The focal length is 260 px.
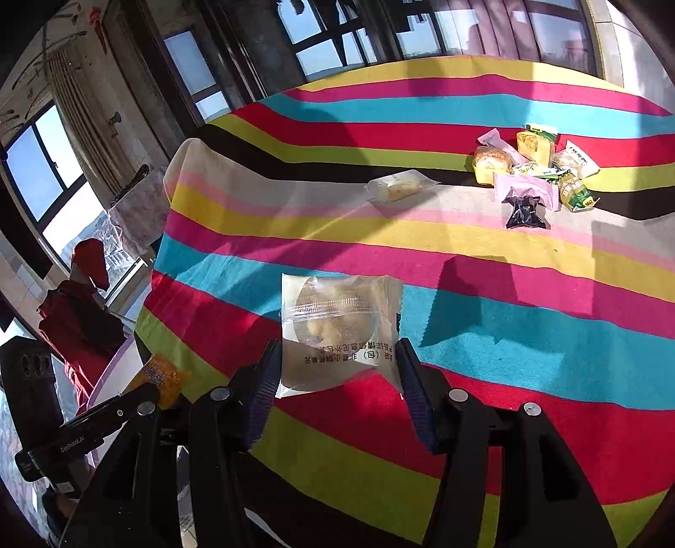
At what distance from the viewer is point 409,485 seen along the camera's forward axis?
4.37 inches

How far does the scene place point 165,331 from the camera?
28.4 centimetres

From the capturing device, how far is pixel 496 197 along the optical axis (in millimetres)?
253

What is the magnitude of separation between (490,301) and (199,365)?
0.887ft

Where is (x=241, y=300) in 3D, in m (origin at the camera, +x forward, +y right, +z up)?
(0.271, -0.107, -0.022)

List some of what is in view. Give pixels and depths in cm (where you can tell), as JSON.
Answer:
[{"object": "clear pastry packet", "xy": [340, 332]}, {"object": "lone packet", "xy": [399, 185], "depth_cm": 29.7}]

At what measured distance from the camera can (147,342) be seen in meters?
0.285

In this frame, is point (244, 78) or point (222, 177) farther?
point (244, 78)

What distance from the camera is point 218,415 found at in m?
0.065

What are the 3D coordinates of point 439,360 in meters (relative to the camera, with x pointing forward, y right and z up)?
(0.160, 0.068, -0.054)

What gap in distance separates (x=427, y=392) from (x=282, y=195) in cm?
40.0

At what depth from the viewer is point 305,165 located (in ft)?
1.406

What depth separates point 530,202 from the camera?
0.661ft

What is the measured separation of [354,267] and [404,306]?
6.9 centimetres

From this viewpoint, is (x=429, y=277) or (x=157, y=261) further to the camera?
(x=157, y=261)

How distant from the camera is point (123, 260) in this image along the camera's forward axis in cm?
211.4

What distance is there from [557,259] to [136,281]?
2975 mm

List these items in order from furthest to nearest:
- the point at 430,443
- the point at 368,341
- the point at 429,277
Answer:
the point at 429,277
the point at 368,341
the point at 430,443
